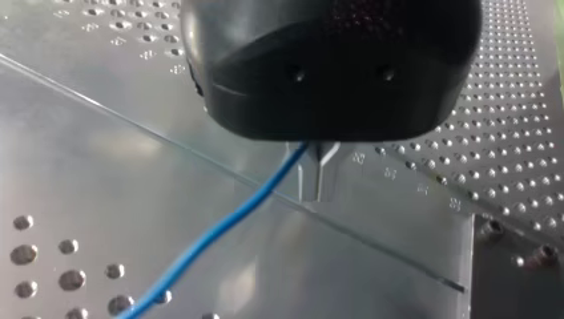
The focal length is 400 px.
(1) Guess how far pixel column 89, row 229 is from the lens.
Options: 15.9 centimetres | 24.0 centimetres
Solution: 15.9 centimetres
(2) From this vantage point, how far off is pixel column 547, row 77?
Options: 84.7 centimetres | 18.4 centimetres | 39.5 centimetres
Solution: 39.5 centimetres
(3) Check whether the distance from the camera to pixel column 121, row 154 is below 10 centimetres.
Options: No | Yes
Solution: No
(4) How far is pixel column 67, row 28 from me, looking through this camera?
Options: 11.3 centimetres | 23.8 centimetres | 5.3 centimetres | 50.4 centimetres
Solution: 23.8 centimetres
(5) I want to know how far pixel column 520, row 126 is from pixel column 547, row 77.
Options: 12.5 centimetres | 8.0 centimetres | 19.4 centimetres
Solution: 12.5 centimetres
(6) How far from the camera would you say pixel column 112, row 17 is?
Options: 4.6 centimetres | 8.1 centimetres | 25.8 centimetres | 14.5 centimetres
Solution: 25.8 centimetres
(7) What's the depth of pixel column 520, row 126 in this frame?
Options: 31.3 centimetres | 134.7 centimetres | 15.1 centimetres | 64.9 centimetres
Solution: 31.3 centimetres
